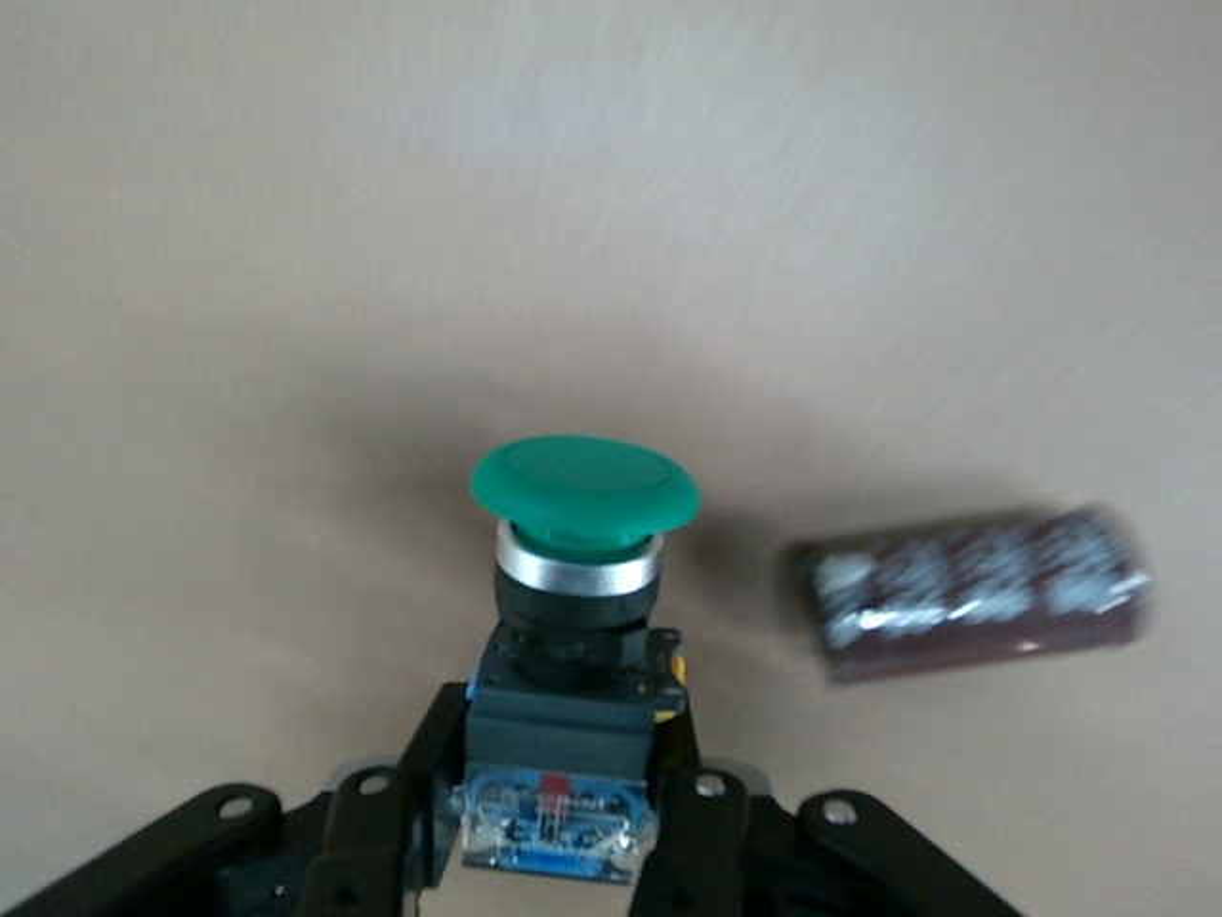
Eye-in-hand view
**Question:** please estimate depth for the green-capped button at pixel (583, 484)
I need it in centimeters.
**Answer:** 12.3 cm

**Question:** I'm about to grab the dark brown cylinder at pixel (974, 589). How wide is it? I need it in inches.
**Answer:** 1.2 in

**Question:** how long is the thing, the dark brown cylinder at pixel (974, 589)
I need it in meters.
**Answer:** 0.064 m

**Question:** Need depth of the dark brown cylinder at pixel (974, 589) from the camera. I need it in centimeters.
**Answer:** 14.1 cm

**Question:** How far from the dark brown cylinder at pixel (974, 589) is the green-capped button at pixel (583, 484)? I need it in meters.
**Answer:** 0.079 m

